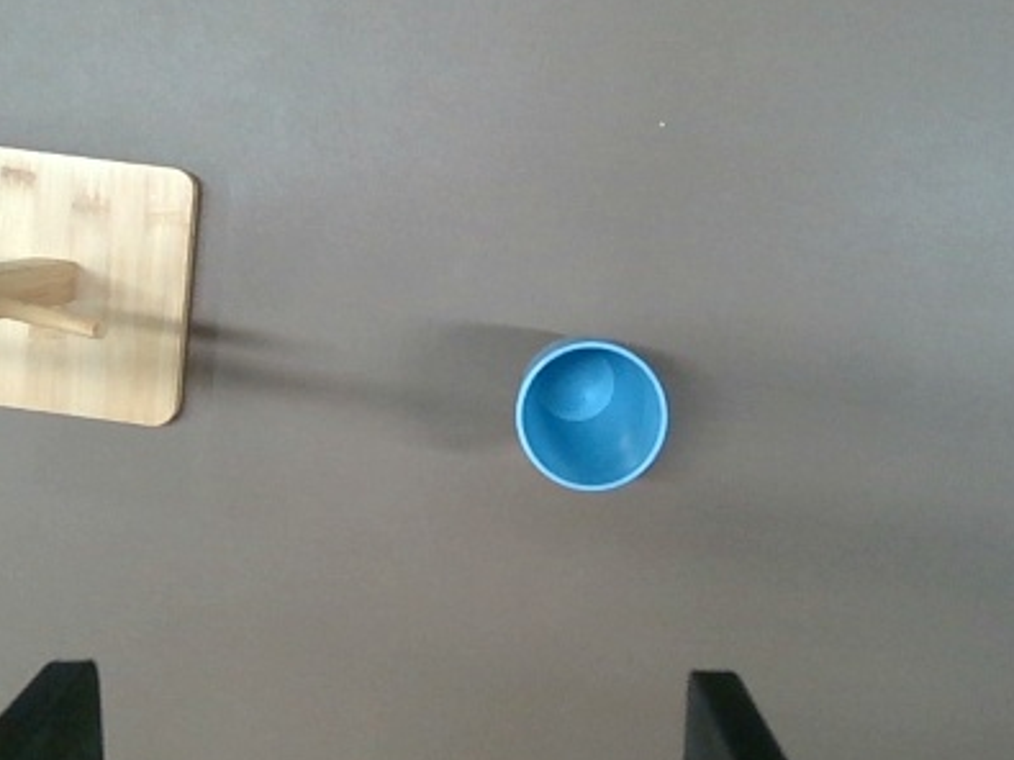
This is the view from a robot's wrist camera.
The span of the light-blue cup from edge to edge is 8.9 centimeters.
